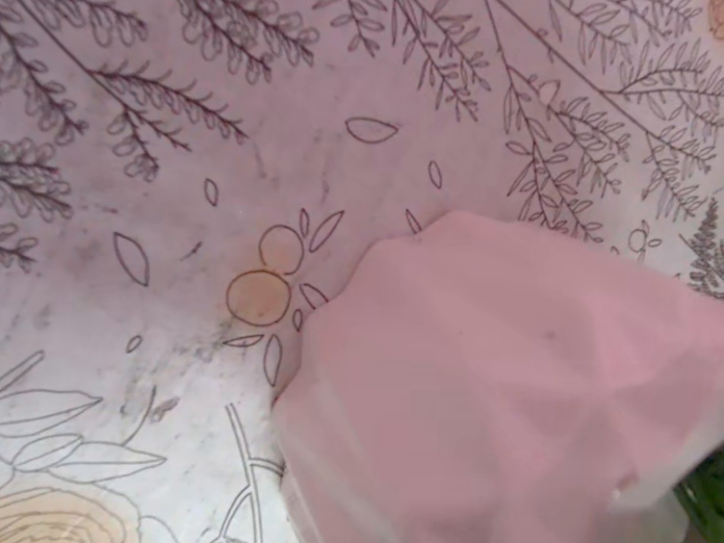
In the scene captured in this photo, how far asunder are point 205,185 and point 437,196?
0.159 feet

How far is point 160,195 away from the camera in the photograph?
0.119 meters

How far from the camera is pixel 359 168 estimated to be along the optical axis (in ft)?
0.436

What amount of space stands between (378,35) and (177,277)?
58mm

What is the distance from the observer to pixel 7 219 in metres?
0.111

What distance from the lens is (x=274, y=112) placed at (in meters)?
0.123

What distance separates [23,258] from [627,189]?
0.446 feet

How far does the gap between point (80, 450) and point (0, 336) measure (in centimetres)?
2.4

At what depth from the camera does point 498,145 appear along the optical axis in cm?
14.5

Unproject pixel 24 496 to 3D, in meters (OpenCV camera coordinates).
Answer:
(-0.058, 0.037, 0.122)

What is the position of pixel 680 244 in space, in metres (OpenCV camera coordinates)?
(0.094, -0.007, 0.178)

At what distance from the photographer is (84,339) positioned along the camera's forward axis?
0.394ft

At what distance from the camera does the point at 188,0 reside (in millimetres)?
113

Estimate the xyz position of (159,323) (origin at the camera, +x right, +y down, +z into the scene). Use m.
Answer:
(-0.036, 0.009, 0.124)

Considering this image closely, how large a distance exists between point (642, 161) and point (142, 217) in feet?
0.403

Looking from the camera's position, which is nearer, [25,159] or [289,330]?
[25,159]

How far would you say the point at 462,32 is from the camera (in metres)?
0.134

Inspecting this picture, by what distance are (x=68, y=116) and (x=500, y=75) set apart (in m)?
0.084

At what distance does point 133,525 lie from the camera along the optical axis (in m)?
0.132
